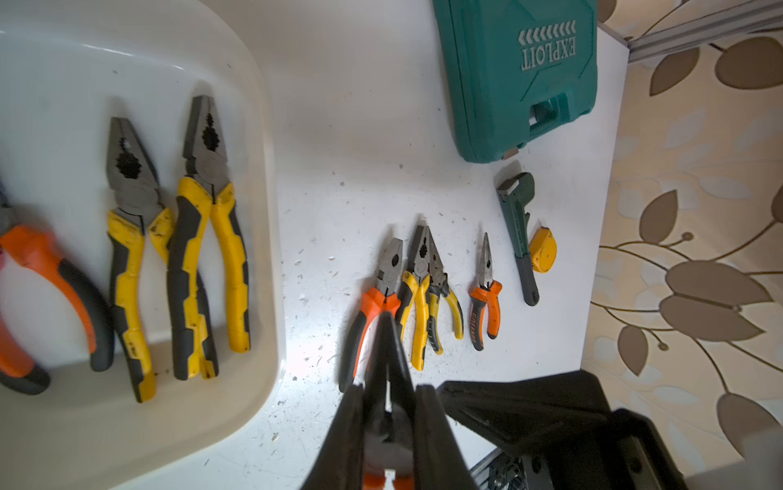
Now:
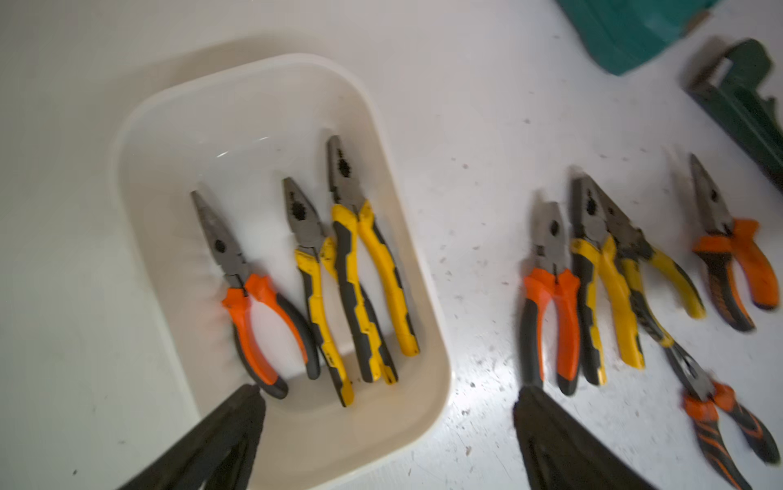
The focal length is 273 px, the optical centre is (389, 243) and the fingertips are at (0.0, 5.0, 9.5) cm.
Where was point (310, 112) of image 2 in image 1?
[186, 55]
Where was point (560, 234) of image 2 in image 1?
[398, 265]
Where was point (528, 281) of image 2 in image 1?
[365, 296]
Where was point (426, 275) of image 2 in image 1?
[276, 274]
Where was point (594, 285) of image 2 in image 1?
[409, 308]
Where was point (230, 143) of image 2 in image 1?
[40, 27]
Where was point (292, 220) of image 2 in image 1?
[113, 173]
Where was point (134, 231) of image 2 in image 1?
out of view
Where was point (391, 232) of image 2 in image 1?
[250, 224]
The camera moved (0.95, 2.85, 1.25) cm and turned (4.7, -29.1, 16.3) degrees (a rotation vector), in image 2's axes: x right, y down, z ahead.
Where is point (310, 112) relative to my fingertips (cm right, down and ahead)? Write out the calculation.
Same point in image 1: (186, 55)
Lens distortion: small
With the camera's turn undone = (186, 55) rotated by (-4.7, 29.1, -16.3) degrees = (327, 153)
Shift in y = 153 - 112 = 41 px
Pixels from centre = 153 - 243 = -90 px
Depth = (focal length · move down - pixels from centre · move ahead) / shift = (273 · 2.85 - (-90) · 1.25) / 41 = (778.05 - (-112.5)) / 41 = 890.55 / 41 = 21.7 cm
Right of the camera ≈ -6.2 cm
Down from the camera ≈ -9.7 cm
Offset = (right, down, depth) - fingertips = (-6.2, -9.7, 21.7) - (0.0, 5.0, 9.5) = (-6.2, -14.7, 12.2) cm
If I closed now, would that point be between the fingertips? no
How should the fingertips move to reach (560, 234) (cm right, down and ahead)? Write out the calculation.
Same point in image 1: (398, 265)
Lens distortion: small
With the camera's turn undone = (398, 265) rotated by (-4.7, 29.1, -16.3) degrees = (563, 267)
Shift in y = 267 - 234 = 33 px
Pixels from centre = 267 - 243 = 24 px
Depth = (focal length · move down - pixels from centre · move ahead) / shift = (273 · 2.85 - 24 · 1.25) / 33 = (778.05 - 30) / 33 = 748.05 / 33 = 22.7 cm
Right of the camera = (x - centre x) · depth / focal length = (560 - 389) · 22.7 / 273 = 14.2 cm
Down from the camera = (y - centre y) · depth / focal length = (234 - 243) · 22.7 / 273 = -0.7 cm
Offset = (right, down, depth) - fingertips = (14.2, -0.7, 22.7) - (0.0, 5.0, 9.5) = (14.2, -5.7, 13.2) cm
If I closed now, would that point be between the fingertips? no
